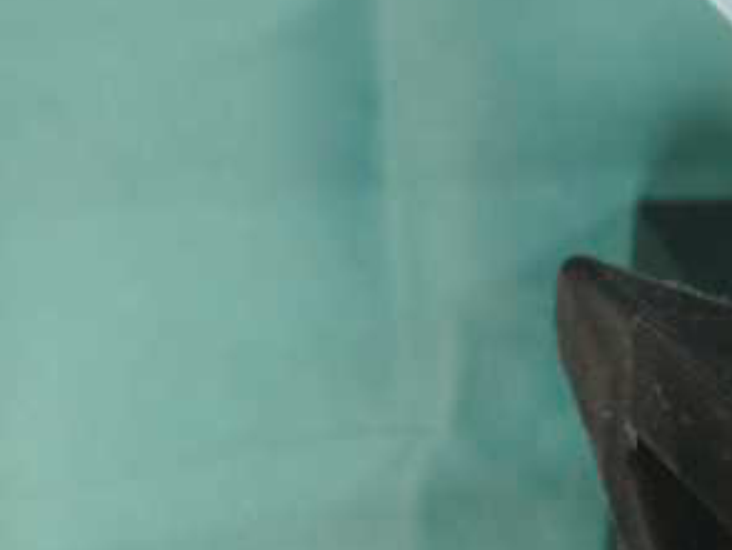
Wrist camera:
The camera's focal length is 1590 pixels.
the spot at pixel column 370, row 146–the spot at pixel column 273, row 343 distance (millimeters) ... 60
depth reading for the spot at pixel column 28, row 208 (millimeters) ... 396
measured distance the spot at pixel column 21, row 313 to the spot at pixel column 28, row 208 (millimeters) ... 30
